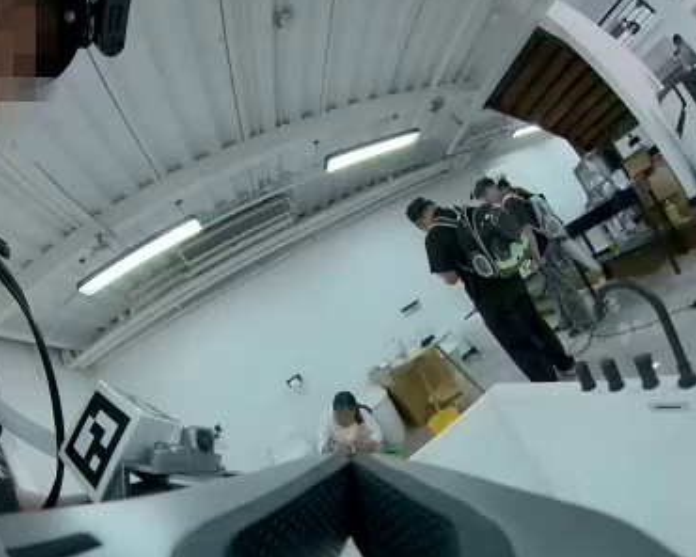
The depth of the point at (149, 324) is 2.79 metres.
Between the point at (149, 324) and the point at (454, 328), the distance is 3.65 metres.
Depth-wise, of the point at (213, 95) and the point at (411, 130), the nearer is the point at (213, 95).
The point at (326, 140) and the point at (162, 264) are 1.99 metres apart.
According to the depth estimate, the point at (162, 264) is 2.57 metres from the camera.
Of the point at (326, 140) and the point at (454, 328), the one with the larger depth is the point at (454, 328).
